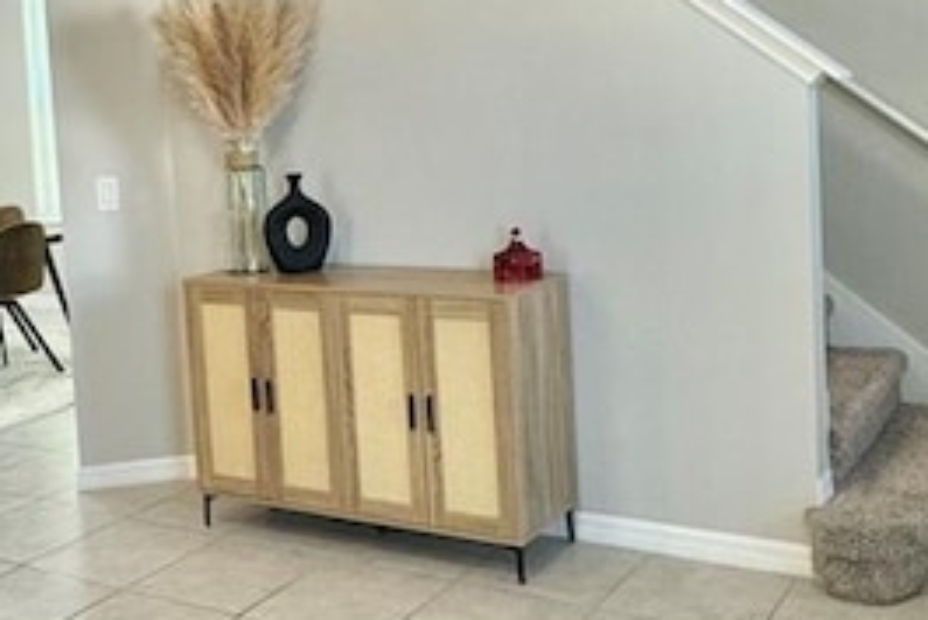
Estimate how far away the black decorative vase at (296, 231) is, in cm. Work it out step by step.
Edges: (294, 172), (294, 278)
True span ≈ 34.4 cm
Apparent span = 278 - 172 = 106 px
Focal length ≈ 1220 px
Depth = focal length × true span / apparent span = 1220 × 34.4 / 106 = 395.9 cm
